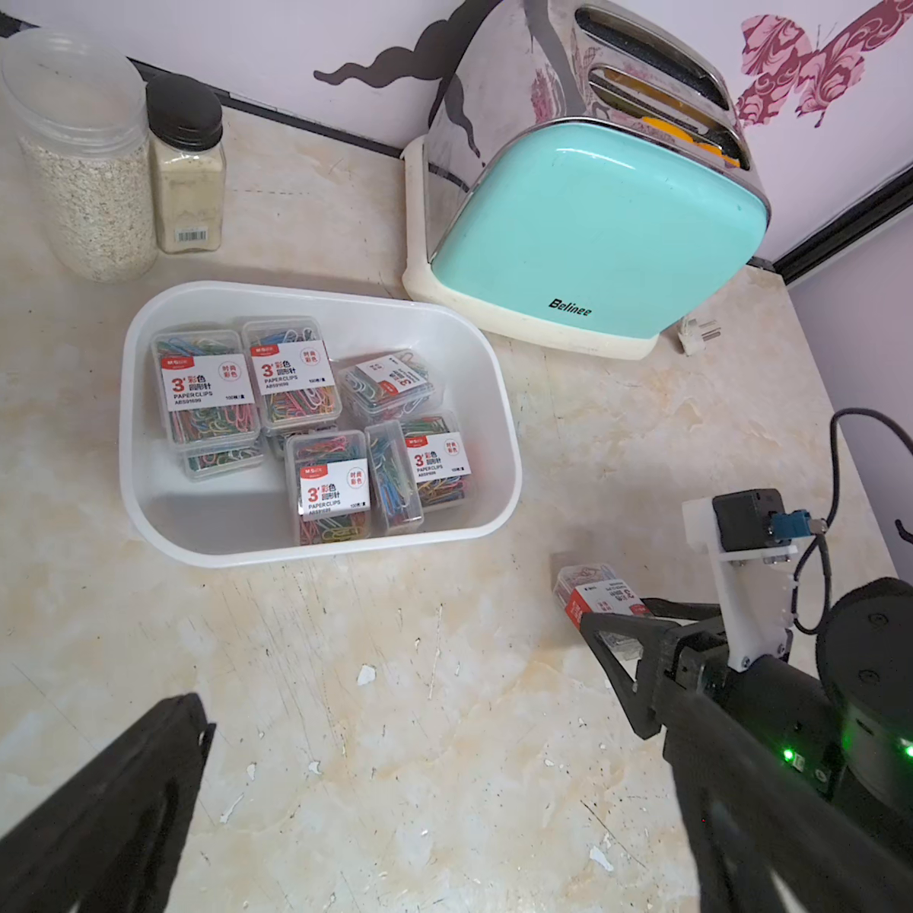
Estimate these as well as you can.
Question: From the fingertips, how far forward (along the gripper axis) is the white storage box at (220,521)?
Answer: About 20.5 centimetres.

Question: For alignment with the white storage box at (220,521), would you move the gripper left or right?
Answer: Going by the photo, left.

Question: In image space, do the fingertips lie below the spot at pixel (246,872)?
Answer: No.

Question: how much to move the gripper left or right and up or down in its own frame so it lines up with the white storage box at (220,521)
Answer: Go 13.0 centimetres to the left and 10.1 centimetres down.

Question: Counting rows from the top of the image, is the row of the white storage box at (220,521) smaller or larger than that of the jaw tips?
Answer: The row number is smaller for the white storage box at (220,521).

